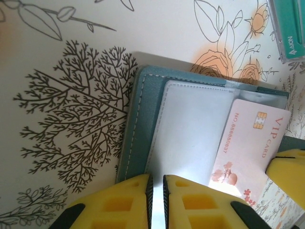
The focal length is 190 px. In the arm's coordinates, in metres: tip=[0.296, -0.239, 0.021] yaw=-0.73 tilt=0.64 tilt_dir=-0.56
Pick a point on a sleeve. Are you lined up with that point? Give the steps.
Sleeve: at (190, 124)
Going straight down, the gripper lands at: (156, 181)
Gap right in the picture ~ 0.020 m
Gap up in the picture ~ 0.027 m
Picture right, in the arm's axes = (cos(yaw), sin(yaw)) = (cos(-0.73), sin(-0.73)) = (0.745, -0.667)
Picture up, in the arm's axes = (-sin(yaw), cos(yaw)) = (0.667, 0.745)
Move = gap right * picture right + gap up * picture up = 0.020 * (0.745, -0.667) + 0.027 * (0.667, 0.745) = (0.033, 0.007) m
New position = tip + move = (0.296, -0.239) + (0.033, 0.007) = (0.329, -0.232) m
Length of the move = sqrt(0.033**2 + 0.007**2) = 0.034 m
Lined up (within 0.02 m)? 0.034 >= 0.02, so no
